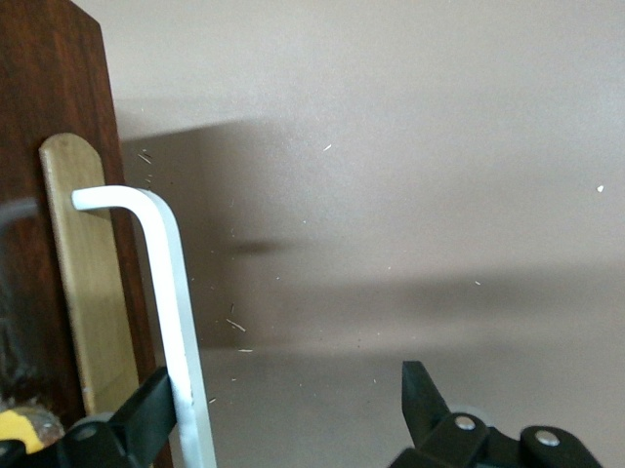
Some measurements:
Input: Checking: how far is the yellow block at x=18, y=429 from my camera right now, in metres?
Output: 0.118
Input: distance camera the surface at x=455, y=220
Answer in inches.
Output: 10.5
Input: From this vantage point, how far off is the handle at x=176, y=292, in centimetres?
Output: 13.3
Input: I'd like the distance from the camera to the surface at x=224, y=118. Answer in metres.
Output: 0.279
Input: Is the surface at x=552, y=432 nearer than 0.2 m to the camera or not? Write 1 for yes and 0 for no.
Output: 1
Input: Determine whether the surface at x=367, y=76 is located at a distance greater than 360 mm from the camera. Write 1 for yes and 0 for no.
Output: 0
